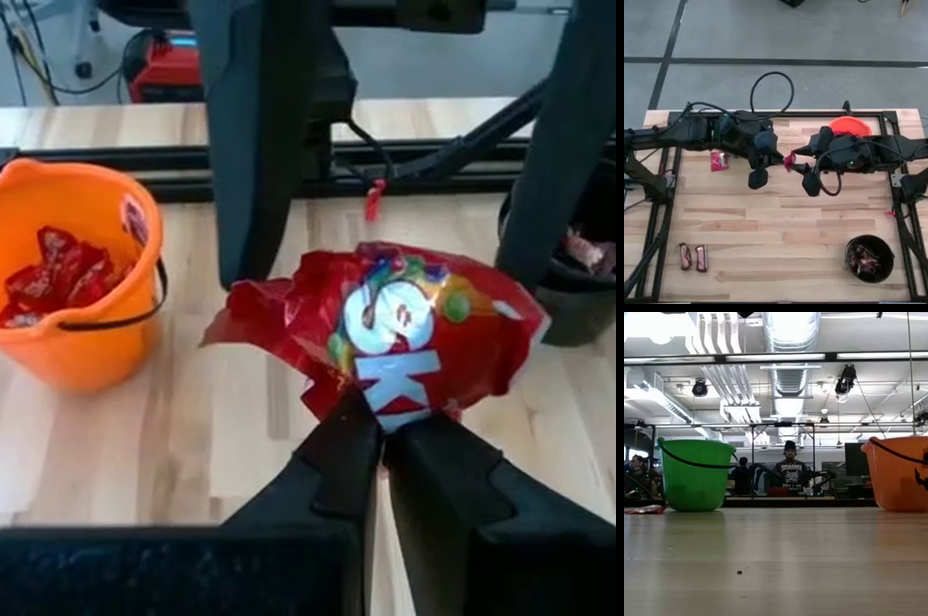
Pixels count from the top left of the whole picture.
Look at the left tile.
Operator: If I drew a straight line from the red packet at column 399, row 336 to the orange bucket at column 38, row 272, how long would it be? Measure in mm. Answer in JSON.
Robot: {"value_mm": 447}
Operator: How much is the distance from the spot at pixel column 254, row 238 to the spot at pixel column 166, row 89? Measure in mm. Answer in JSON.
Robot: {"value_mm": 1780}
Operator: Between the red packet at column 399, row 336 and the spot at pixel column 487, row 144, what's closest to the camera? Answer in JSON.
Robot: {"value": "red packet at column 399, row 336"}
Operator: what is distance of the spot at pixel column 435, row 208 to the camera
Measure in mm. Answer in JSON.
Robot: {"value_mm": 606}
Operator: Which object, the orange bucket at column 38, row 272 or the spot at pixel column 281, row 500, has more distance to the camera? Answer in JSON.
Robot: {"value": "orange bucket at column 38, row 272"}
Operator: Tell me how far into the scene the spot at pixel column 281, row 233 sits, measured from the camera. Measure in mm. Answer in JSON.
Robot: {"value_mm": 111}
